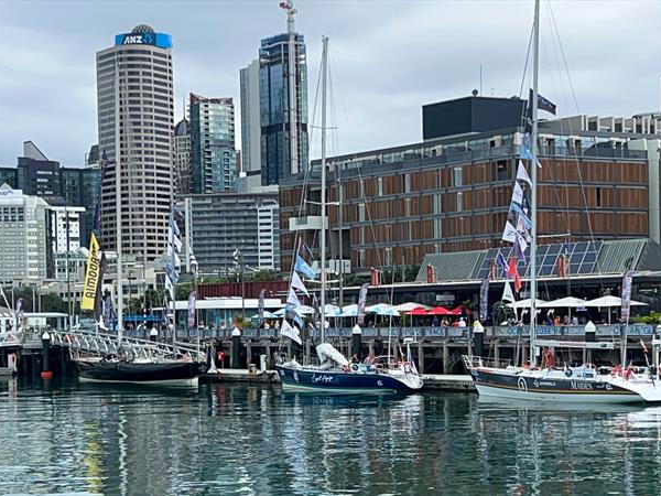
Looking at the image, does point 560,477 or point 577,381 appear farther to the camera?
point 577,381

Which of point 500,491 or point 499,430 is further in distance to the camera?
point 499,430

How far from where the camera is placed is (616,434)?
61.4 meters

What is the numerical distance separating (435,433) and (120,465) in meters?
15.2

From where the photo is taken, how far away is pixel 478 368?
7962 centimetres

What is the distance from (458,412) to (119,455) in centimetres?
2096

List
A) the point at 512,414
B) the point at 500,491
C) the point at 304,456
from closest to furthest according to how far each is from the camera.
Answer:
the point at 500,491 → the point at 304,456 → the point at 512,414

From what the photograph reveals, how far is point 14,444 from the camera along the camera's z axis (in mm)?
62750

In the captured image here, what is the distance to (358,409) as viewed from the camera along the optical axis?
254 ft

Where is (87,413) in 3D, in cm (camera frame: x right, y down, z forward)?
(-1311, 895, 7931)

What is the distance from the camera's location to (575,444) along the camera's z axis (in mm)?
58500

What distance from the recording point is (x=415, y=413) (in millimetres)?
73062

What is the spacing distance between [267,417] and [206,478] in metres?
23.2

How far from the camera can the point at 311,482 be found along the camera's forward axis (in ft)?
163

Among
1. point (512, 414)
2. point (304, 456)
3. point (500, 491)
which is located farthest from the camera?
point (512, 414)

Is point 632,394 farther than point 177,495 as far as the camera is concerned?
Yes

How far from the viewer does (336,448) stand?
59219 millimetres

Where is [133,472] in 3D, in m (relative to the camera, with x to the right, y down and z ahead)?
(-7.11, 8.11, 53.19)

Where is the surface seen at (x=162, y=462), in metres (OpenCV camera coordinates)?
(-6.36, 8.11, 55.66)

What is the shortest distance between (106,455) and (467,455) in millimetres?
14271

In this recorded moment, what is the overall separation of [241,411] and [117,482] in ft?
90.2

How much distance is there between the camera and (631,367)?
74.5m

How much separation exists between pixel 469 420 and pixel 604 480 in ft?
65.7
